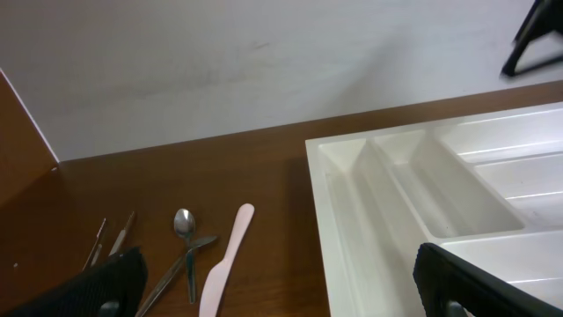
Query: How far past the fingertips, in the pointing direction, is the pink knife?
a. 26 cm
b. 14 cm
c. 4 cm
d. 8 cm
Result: b
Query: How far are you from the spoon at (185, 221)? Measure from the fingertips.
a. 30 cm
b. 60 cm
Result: a
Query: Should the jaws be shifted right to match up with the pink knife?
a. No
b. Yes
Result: a
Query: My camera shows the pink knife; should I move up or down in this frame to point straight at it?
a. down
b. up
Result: a
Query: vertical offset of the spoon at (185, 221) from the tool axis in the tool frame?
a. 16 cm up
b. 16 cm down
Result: b
